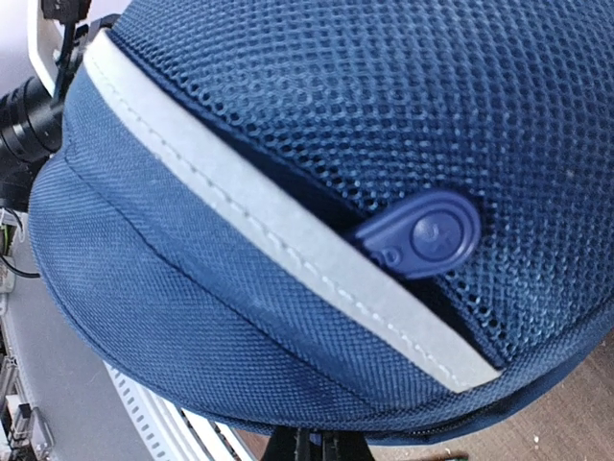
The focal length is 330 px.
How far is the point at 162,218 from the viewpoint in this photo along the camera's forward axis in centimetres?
7.0

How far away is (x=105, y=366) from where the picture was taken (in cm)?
30.2

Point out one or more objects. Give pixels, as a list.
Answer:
- student bag (241, 289)

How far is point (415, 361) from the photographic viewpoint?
6.3 cm

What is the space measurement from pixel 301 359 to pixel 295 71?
6.2cm

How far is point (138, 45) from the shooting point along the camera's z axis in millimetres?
62

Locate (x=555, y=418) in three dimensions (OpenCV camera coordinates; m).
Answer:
(0.156, 0.121, 0.142)

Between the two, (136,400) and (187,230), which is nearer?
(187,230)

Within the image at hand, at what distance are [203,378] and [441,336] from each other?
0.06 meters

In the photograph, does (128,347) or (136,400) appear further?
(136,400)

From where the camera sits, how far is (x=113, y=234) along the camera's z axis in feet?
0.26

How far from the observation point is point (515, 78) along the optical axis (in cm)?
4.7

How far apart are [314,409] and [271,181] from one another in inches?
2.09

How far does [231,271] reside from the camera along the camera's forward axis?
0.07 metres

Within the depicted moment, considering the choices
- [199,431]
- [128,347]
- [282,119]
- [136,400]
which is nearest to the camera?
[282,119]

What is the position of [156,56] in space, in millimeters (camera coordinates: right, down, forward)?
(-35, -39, 61)

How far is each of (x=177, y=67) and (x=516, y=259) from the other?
0.08 metres

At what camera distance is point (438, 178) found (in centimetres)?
5.7
